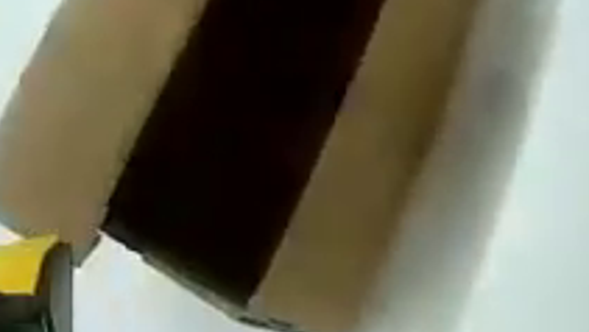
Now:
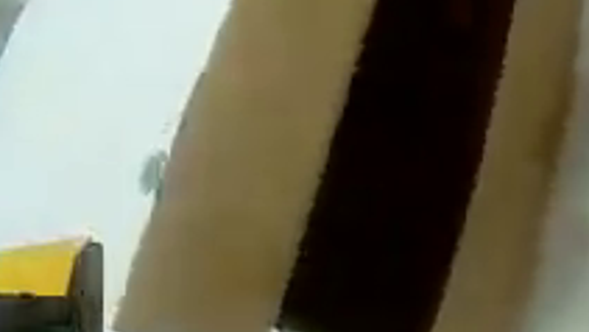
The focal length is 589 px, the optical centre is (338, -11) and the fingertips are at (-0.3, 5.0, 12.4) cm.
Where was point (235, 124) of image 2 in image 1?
[97, 43]
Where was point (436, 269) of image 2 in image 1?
[279, 213]
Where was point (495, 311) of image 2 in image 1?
[347, 268]
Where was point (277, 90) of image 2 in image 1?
[135, 18]
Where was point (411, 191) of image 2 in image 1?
[272, 134]
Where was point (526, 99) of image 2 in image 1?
[391, 66]
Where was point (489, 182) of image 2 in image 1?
[343, 141]
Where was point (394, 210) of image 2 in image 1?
[254, 151]
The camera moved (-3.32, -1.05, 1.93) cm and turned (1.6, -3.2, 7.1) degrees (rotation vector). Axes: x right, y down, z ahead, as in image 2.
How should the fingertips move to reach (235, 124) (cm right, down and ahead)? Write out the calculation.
Match in image 1: (97, 43)
Lens distortion: too large to triangulate
Estimated depth ≈ 15.9 cm
Right of the camera = (x - centre x) · depth / focal length = (235 - 338) · 15.9 / 589 = -2.8 cm
Down from the camera = (y - centre y) · depth / focal length = (124 - (-11)) · 15.9 / 589 = 3.6 cm
From the fingertips = (right, down, depth) - fingertips = (-2.8, 3.6, 15.9) - (-0.3, 5.0, 12.4) = (-2.5, -1.4, 3.5) cm
Between the fingers? no
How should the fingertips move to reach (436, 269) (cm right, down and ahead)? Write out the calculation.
Match in image 1: (279, 213)
Lens distortion: too large to triangulate
Estimated depth ≈ 19.4 cm
Right of the camera ≈ 3.6 cm
Down from the camera ≈ 10.1 cm
From the fingertips = (right, down, depth) - fingertips = (3.6, 10.1, 19.4) - (-0.3, 5.0, 12.4) = (3.9, 5.1, 7.0) cm
Between the fingers? no
